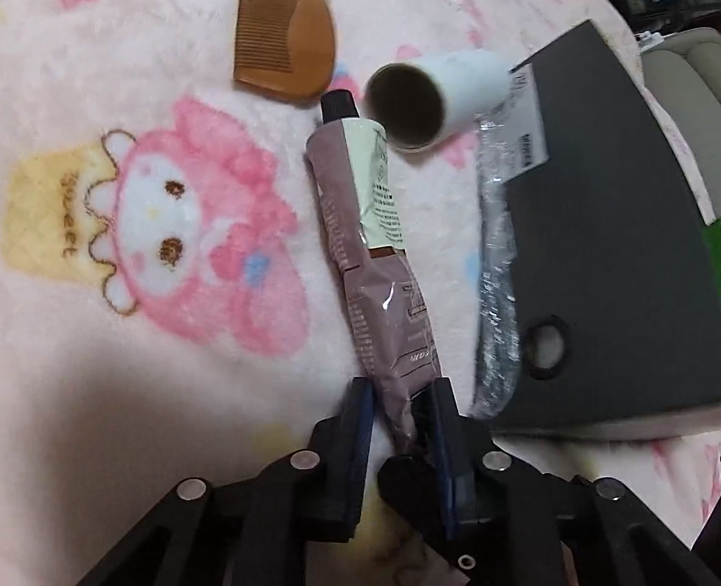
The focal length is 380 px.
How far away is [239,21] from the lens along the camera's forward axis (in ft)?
0.410

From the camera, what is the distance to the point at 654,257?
0.342 ft

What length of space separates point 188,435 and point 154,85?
0.361 feet

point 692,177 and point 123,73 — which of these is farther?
point 692,177

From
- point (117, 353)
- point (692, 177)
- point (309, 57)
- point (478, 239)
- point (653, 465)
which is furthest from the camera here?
point (692, 177)

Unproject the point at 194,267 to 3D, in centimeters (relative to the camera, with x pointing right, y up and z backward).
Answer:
(-4.6, 0.7, -9.6)

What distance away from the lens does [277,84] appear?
0.127m

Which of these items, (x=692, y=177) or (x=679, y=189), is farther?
(x=692, y=177)

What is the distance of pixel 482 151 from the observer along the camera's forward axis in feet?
0.643

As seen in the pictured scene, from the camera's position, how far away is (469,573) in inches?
3.00

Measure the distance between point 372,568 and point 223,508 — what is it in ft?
0.190

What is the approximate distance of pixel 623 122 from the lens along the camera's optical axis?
0.419 ft

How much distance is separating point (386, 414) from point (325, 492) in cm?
4.3

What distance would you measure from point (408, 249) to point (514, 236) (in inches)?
2.44

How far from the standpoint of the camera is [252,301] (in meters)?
0.104

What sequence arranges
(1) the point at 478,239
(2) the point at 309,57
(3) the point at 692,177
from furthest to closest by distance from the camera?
(3) the point at 692,177 → (1) the point at 478,239 → (2) the point at 309,57

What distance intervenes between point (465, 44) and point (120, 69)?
0.238 meters

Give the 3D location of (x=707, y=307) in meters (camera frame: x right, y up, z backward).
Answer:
(0.111, -0.005, -0.081)

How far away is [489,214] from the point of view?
0.180 m

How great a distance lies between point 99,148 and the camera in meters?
0.085

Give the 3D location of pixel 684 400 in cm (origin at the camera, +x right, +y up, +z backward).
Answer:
(10.0, -3.4, -8.1)

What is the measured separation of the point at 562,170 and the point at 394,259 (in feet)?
0.346
